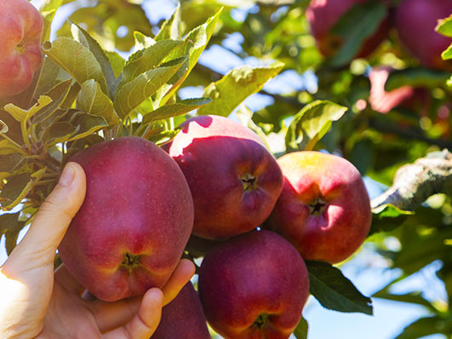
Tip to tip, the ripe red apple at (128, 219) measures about 8.6 cm.
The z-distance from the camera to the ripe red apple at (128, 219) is 50.5 cm.
